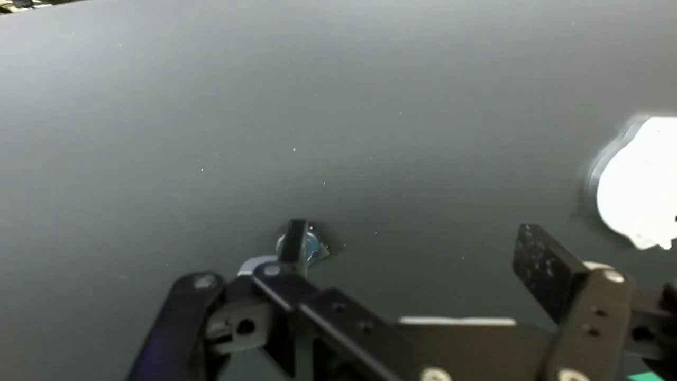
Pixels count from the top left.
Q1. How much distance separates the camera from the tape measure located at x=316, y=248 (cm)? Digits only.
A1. 50.8

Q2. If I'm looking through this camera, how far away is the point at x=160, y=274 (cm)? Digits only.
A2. 53.5

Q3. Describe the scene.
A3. A black gripper with two fingers reaches over a mostly bare, smooth surface. A small shiny, bluish item is partly hidden behind the left finger, and a bright white object with a rounded edge sits at the right. A bit of green shows in the bottom right corner.

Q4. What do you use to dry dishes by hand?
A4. A dish towel

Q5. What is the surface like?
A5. Smooth, dark grey, with small specks

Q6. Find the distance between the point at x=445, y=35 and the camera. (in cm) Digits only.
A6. 47.9

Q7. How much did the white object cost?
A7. I can't tell its price from the photo.

